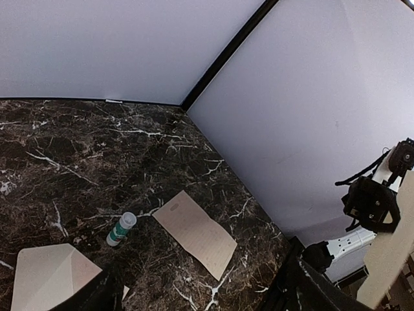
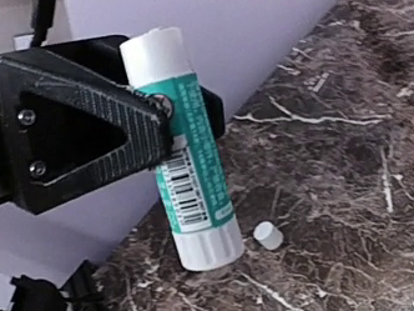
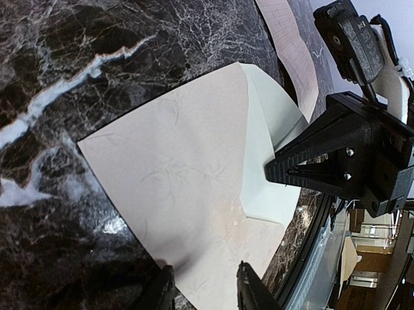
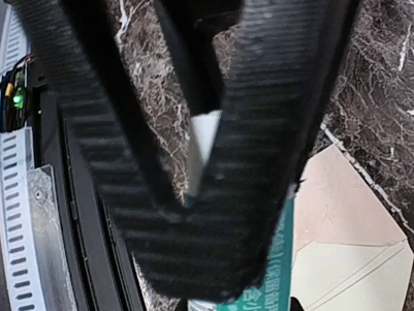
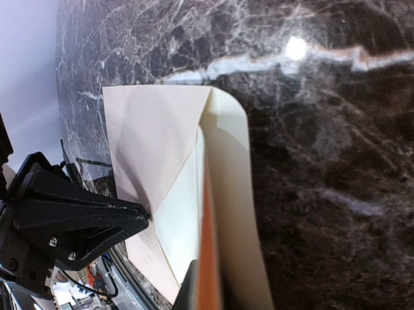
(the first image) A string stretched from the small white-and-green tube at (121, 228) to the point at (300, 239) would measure 709 millimetres.
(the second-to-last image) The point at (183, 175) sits 315 millimetres from the camera.
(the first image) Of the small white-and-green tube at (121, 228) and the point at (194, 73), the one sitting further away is the point at (194, 73).
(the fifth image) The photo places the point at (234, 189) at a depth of 71 millimetres.
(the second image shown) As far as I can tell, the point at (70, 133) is 167 millimetres from the camera.
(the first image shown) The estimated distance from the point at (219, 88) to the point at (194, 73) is 128 millimetres.
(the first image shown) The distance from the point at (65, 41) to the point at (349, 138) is 879 millimetres.
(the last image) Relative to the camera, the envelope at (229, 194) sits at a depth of 73 millimetres.
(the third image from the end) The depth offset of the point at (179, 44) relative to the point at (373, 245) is -3735 millimetres.
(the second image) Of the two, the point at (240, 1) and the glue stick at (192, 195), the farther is the point at (240, 1).
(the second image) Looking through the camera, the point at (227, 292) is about 453 millimetres away.
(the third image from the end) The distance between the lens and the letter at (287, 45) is 226 millimetres.
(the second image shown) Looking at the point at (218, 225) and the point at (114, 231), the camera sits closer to the point at (218, 225).
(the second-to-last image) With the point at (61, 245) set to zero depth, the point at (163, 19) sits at -184 millimetres.
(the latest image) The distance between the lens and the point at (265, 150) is 59 millimetres.
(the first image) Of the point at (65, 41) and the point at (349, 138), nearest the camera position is the point at (65, 41).
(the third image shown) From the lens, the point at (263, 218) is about 161 millimetres away.
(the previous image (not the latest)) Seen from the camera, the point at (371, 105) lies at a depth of 327 millimetres.
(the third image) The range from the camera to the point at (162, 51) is 96 millimetres.
